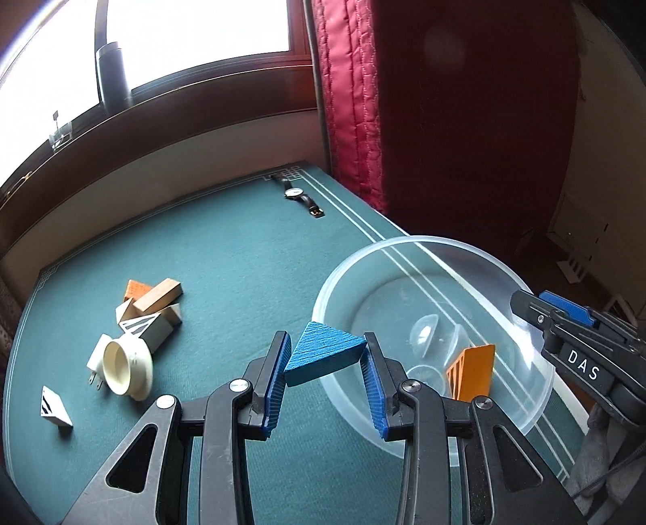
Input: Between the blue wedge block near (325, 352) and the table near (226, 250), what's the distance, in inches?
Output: 9.9 in or so.
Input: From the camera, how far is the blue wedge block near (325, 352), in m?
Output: About 0.100 m from the camera.
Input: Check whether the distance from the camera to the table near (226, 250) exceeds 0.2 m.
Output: Yep.
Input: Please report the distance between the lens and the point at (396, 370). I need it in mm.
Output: Around 87 mm.
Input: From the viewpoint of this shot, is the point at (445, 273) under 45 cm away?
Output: Yep.
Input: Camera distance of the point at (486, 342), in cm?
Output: The camera is 19.3 cm from the point at (486, 342).
